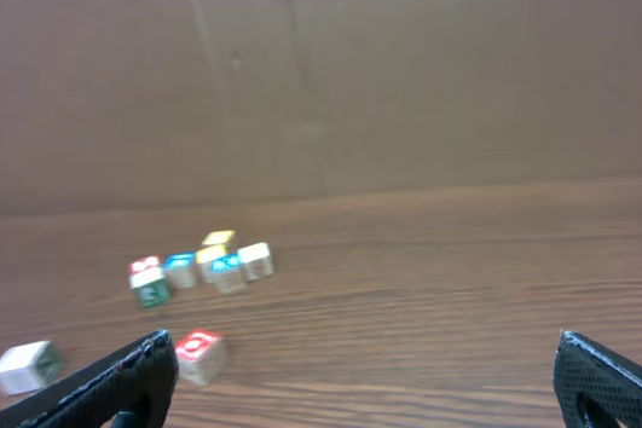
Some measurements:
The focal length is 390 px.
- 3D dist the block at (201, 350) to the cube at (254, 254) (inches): 5.7
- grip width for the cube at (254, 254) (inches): 1.3
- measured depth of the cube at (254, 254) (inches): 17.8
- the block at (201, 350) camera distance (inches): 12.6
